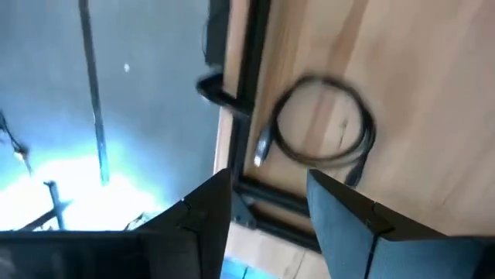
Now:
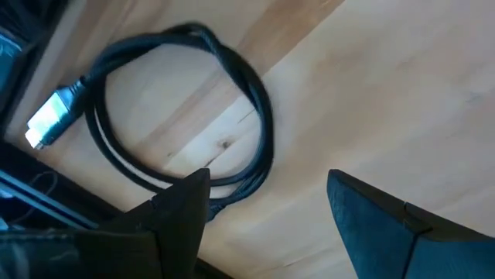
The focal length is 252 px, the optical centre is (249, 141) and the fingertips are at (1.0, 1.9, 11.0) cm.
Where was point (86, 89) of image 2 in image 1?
[269, 130]
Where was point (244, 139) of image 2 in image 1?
[352, 117]
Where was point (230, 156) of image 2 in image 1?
[351, 130]
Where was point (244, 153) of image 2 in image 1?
[357, 125]
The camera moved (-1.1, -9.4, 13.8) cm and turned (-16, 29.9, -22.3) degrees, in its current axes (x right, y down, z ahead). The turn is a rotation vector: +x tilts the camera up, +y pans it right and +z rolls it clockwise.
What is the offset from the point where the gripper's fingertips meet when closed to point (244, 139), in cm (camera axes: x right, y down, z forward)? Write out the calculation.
Same point in image 1: (352, 117)
Lens distortion: small
With the camera's turn undone = (352, 117) rotated by (16, -29.9, 22.3) degrees = (234, 63)
Disparity in y = 63 − 139 = -76 px
Pixels from centre = 63 − 141 = -78 px
Depth = (focal length × move down − pixels from centre × move ahead) ÷ disparity = (252 × (-9.4) − (-78) × 13.8) ÷ (-76) = (-2368.8 − (-1076.4)) ÷ (-76) = -1292.4 ÷ (-76) = 17.0 cm
Right of the camera = (x − centre x) × depth ÷ focal length = (244 − 249) × 17.0 ÷ 252 = -0.3 cm
Down from the camera = (y − centre y) × depth ÷ focal length = (139 − 141) × 17.0 ÷ 252 = -0.1 cm
From the fingertips = (right, down, depth) − fingertips = (-0.3, -0.1, 17.0) − (1.0, 1.9, 11.0) = (-1.3, -2.0, 6.0) cm
If I closed now, would that point be between the fingertips? no
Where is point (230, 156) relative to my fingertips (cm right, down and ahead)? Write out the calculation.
Same point in image 1: (351, 130)
Lens distortion: small
With the camera's turn undone = (351, 130) rotated by (16, -29.9, 22.3) degrees = (228, 74)
Disparity in y = 74 − 156 = -82 px
Pixels from centre = 74 − 141 = -67 px
Depth = (focal length × move down − pixels from centre × move ahead) ÷ disparity = (252 × (-9.4) − (-67) × 13.8) ÷ (-82) = (-2368.8 − (-924.6)) ÷ (-82) = -1444.2 ÷ (-82) = 17.6 cm
Right of the camera = (x − centre x) × depth ÷ focal length = (230 − 249) × 17.6 ÷ 252 = -1.3 cm
Down from the camera = (y − centre y) × depth ÷ focal length = (156 − 141) × 17.6 ÷ 252 = 1.0 cm
From the fingertips = (right, down, depth) − fingertips = (-1.3, 1.0, 17.6) − (1.0, 1.9, 11.0) = (-2.3, -0.9, 6.6) cm
If I closed now, would that point be between the fingertips? no
